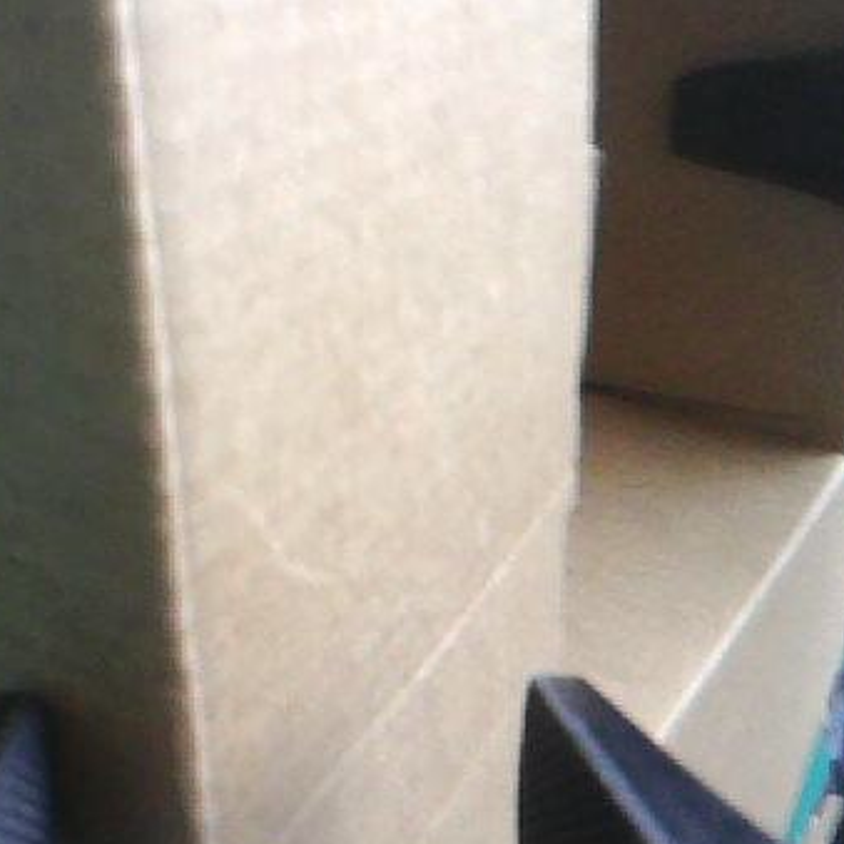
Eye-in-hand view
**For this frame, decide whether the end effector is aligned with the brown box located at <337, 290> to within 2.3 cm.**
nope

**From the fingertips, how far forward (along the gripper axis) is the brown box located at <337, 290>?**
around 0.012 m

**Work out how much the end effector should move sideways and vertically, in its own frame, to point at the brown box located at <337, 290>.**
right 0.004 m / up 0.045 m

